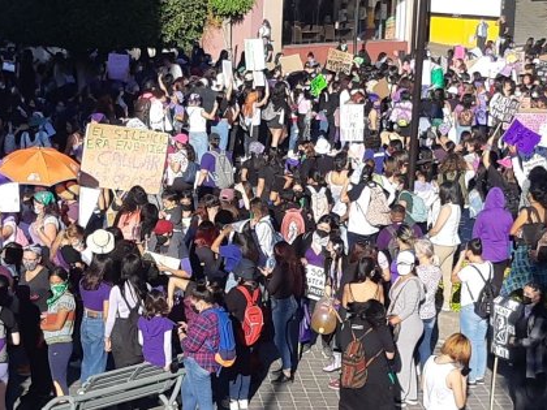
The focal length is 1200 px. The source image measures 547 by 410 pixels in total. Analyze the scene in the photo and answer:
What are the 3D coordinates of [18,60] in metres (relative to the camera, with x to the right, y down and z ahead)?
(-5.37, -3.05, 25.35)

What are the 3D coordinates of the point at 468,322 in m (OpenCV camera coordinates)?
(1.76, 1.06, 10.78)

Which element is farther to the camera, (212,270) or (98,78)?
(98,78)

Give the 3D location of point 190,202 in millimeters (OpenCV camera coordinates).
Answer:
(-855, -27, 12390)

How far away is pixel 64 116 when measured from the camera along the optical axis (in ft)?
63.6

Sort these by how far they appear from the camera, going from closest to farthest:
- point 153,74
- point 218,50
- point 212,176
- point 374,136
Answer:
point 212,176, point 374,136, point 153,74, point 218,50

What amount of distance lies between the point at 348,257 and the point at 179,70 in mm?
14662

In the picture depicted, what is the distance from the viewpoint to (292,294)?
1095 centimetres

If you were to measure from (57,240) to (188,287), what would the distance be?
1961 millimetres

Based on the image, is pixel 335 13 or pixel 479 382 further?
pixel 335 13

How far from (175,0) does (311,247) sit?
58.2 ft

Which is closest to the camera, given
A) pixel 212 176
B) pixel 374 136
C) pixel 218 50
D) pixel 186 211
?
pixel 186 211

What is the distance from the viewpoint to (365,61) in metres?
29.0

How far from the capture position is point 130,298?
32.1 ft

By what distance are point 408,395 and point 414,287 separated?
3.82 ft

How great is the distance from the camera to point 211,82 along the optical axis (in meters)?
22.2

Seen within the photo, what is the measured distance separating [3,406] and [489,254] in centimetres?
534

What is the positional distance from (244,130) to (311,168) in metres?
5.52

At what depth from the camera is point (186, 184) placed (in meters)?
15.0

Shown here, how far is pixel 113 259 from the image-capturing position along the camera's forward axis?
10.1 metres

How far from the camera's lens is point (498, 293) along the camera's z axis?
11952mm

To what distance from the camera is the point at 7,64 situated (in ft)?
77.2

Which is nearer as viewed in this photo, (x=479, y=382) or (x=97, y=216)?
(x=479, y=382)
